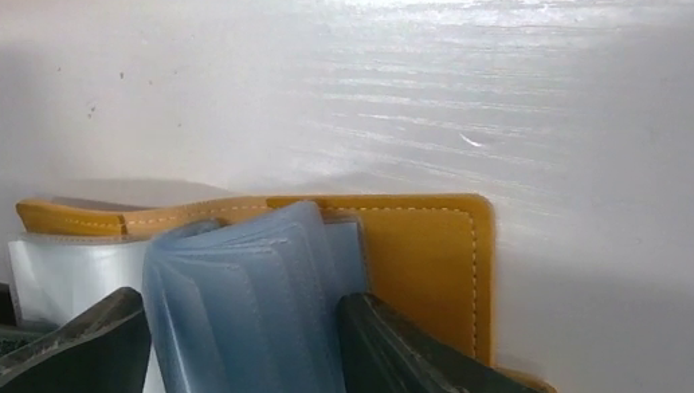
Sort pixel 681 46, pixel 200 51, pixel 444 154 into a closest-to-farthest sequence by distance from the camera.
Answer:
pixel 681 46, pixel 444 154, pixel 200 51

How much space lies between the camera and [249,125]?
0.160 metres

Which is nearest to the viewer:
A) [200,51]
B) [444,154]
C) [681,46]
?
[681,46]

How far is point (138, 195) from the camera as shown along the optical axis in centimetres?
18.0

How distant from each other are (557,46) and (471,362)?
0.225 ft

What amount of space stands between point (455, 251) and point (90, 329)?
0.084 metres

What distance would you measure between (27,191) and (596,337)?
19.0cm

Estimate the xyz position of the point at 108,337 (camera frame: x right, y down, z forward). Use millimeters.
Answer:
(-46, 27, 104)

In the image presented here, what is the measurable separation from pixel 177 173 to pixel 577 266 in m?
0.110

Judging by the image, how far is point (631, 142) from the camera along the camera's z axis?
12.6cm

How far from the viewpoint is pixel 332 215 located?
153 mm

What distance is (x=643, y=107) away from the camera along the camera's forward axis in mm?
124

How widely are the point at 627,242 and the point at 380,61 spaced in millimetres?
66

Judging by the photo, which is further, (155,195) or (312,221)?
(155,195)

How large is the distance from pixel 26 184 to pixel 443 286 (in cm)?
15.7

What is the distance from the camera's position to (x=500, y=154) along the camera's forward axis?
136 mm

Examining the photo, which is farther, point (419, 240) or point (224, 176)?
point (224, 176)

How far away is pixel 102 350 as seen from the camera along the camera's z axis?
0.100m

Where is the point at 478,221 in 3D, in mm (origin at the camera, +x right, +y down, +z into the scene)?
(30, 6, 139)

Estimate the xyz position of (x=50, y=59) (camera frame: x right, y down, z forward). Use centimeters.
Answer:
(-10.0, -4.7, 18.6)

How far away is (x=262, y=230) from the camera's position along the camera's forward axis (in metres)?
0.132

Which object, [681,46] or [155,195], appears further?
[155,195]

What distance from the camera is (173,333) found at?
137 millimetres
